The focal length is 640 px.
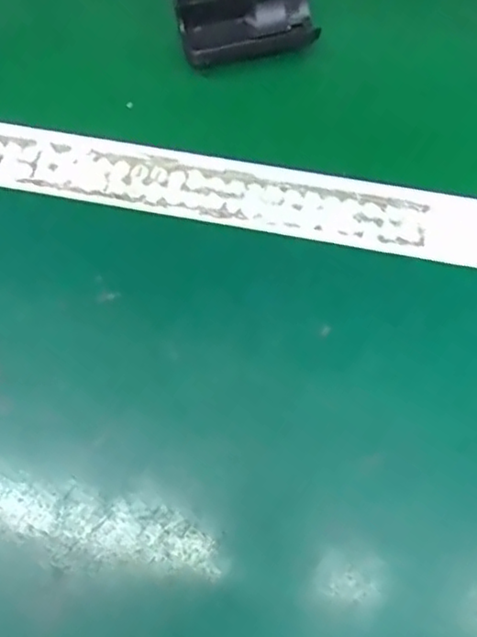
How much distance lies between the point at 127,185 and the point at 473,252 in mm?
195

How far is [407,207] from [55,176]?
0.658ft

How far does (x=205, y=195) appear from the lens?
36.3 cm

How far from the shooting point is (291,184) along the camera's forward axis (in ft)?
1.203

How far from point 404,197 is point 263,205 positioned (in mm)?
79

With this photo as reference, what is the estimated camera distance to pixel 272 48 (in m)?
0.384

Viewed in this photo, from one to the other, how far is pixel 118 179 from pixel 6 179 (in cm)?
6.5

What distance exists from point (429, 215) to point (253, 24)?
157mm

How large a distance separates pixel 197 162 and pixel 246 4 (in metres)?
0.103

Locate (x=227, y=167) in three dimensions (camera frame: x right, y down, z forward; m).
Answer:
(-0.006, -0.087, 0.369)

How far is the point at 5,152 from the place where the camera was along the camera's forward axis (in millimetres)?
370

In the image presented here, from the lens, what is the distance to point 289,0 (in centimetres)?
38.5

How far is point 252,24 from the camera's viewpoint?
15.36 inches

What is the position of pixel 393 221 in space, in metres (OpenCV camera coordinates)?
(0.085, -0.053, 0.357)

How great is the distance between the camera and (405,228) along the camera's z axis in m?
0.356

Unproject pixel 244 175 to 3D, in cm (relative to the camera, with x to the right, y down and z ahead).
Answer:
(0.3, -8.1, 36.7)

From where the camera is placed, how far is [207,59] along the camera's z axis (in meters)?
0.376

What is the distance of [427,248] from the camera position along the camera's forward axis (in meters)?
0.352
